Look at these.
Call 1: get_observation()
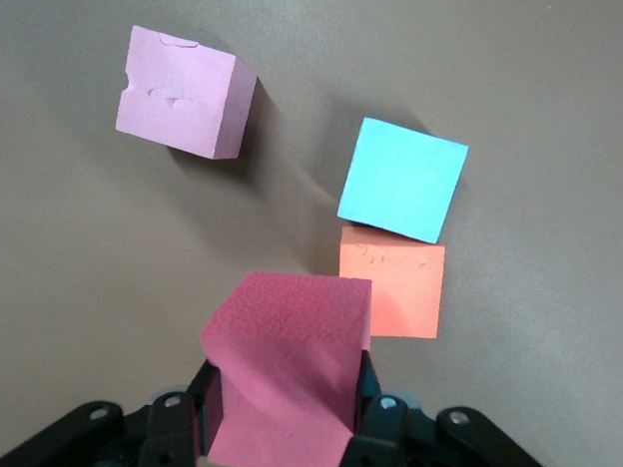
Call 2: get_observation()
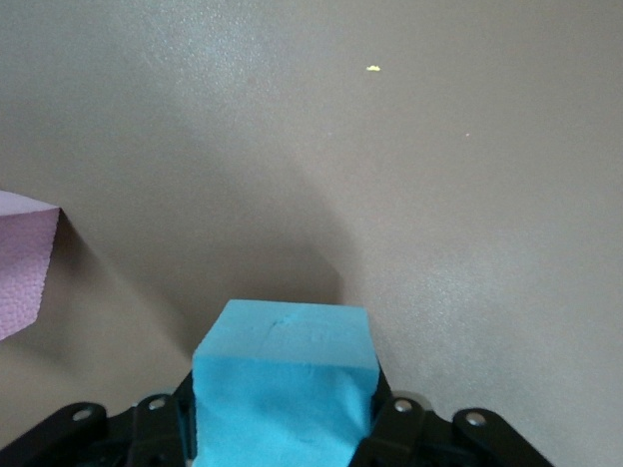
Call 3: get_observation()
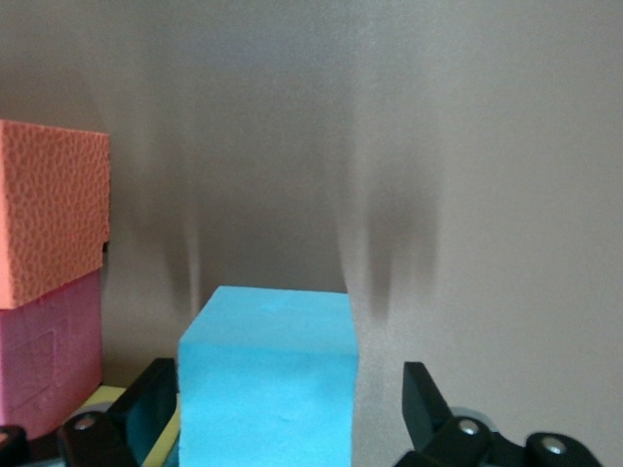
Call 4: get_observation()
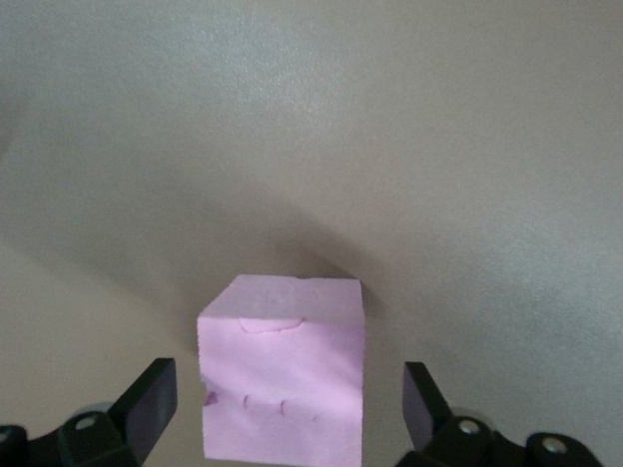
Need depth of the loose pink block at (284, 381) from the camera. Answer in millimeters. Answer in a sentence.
It's roughly 143mm from the lens.

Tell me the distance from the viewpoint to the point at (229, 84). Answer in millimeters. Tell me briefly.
About 185mm.

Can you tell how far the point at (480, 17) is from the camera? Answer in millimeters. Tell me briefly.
Roughly 169mm.

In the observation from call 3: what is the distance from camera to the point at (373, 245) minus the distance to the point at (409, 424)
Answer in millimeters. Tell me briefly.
39mm more distance.

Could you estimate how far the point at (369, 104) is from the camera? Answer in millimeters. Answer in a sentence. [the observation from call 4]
I'd estimate 180mm.

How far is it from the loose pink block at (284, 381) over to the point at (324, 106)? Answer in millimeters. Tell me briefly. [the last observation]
approx 123mm

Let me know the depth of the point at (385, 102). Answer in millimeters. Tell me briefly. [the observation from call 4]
Roughly 179mm.

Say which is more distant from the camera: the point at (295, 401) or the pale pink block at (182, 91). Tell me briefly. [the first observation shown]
The pale pink block at (182, 91).

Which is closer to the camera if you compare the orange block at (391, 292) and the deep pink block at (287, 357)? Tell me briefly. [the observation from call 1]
The deep pink block.

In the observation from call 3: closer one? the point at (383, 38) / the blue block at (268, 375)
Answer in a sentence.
The closer one is the blue block at (268, 375).

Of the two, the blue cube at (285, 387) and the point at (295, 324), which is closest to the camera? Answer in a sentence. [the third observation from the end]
The blue cube at (285, 387) is closer.

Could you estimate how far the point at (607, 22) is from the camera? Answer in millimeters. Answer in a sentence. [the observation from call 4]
I'd estimate 164mm.

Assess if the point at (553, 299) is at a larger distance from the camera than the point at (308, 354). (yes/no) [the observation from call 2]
yes

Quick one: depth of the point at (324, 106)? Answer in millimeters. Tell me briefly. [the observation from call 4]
Maybe 182mm.

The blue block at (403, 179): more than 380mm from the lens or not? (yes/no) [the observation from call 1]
no

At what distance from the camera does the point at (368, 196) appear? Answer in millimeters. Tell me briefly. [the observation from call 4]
187mm, roughly.

